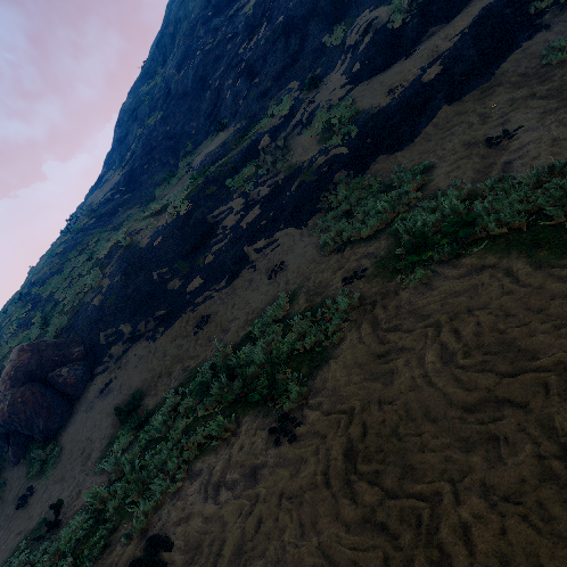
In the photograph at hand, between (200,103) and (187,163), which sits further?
(200,103)

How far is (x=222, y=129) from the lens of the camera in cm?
1954

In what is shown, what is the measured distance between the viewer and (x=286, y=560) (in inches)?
122

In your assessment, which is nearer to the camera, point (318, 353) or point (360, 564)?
point (360, 564)

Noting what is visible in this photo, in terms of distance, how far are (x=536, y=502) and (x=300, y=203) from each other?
9.85 m

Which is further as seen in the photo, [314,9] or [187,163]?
[187,163]

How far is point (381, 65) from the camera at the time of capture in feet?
42.0

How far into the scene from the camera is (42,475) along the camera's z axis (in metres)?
10.3

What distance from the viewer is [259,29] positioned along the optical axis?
68.8ft

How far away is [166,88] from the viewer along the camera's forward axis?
29.4 meters

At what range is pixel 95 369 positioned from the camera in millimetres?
12636

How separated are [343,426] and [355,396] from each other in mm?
394

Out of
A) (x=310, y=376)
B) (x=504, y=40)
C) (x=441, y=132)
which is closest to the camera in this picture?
(x=310, y=376)

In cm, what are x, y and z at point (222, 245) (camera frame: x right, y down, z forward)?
(-214, -132, 1250)

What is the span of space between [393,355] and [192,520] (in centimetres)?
307

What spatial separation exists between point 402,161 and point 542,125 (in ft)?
11.5

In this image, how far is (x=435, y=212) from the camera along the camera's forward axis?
20.5 feet

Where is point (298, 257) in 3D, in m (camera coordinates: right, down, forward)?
(0.38, -0.68, 9.66)

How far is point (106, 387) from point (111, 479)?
494 centimetres

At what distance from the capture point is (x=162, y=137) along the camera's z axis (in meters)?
25.9

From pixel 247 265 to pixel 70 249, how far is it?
55.2ft

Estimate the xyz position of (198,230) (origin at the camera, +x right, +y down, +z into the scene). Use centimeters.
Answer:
(-329, -204, 1383)

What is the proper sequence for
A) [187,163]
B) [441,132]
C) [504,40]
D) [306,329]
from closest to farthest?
1. [306,329]
2. [441,132]
3. [504,40]
4. [187,163]
